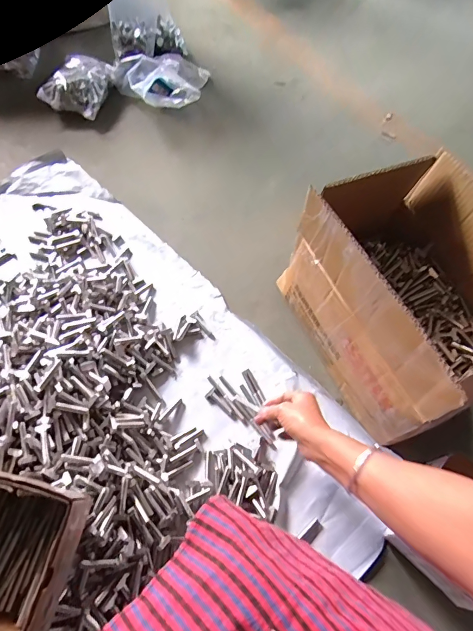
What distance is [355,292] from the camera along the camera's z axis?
551 mm

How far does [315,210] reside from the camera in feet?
1.843

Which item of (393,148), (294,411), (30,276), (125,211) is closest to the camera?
(294,411)

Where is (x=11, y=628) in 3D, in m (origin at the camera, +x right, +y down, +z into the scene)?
(-0.241, 0.335, 0.424)

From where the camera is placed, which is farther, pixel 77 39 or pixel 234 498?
pixel 77 39

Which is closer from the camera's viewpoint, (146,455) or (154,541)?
(154,541)

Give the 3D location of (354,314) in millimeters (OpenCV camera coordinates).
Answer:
(170, -1, 571)

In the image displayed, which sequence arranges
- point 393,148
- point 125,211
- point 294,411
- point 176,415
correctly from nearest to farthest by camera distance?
point 294,411 → point 176,415 → point 125,211 → point 393,148

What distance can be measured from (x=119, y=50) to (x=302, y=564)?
1191 mm

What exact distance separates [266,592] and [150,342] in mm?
481

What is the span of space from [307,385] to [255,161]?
56.3 cm

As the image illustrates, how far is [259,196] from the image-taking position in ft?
3.180

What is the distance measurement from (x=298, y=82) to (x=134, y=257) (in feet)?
2.209

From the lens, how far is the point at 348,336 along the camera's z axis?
0.597m

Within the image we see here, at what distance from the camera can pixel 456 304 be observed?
2.185ft

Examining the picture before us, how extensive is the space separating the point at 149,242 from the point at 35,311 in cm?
25.5

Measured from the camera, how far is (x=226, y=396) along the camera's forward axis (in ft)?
2.198

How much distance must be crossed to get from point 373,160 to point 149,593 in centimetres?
99.5

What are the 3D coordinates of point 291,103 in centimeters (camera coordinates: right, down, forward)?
(14.8, -57.1, 106.3)

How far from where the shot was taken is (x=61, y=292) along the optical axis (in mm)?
697

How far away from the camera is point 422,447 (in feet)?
2.168

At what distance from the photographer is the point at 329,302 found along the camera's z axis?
61.4 cm

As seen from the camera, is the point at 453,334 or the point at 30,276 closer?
the point at 453,334
